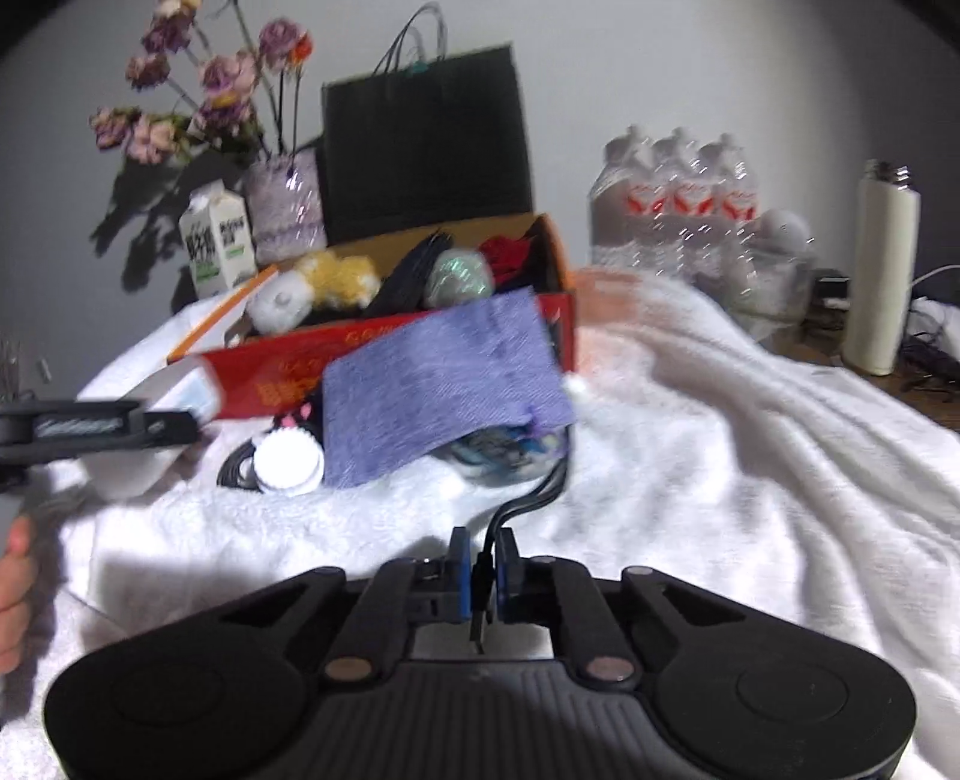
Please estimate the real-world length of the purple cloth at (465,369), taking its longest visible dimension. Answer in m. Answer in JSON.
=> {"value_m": 0.138}
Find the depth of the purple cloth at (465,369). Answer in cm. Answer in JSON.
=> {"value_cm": 24.1}
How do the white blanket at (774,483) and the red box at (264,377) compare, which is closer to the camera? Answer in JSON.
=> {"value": "white blanket"}
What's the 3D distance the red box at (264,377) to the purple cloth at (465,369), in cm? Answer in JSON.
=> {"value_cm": 16.8}
